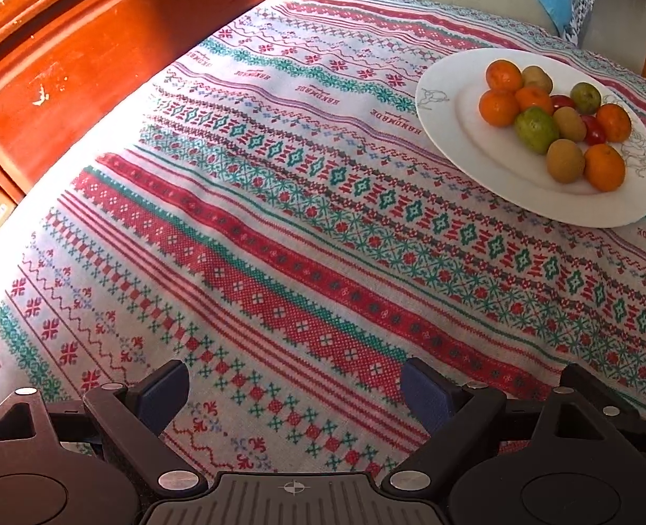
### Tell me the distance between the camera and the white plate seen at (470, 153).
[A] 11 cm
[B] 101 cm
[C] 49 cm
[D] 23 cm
[D]

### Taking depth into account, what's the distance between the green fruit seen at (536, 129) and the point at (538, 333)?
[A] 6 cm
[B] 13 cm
[B]

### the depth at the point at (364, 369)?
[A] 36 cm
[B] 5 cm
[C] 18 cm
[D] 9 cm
[C]

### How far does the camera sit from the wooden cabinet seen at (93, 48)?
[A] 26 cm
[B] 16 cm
[A]

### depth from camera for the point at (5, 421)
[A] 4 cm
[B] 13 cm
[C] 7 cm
[C]

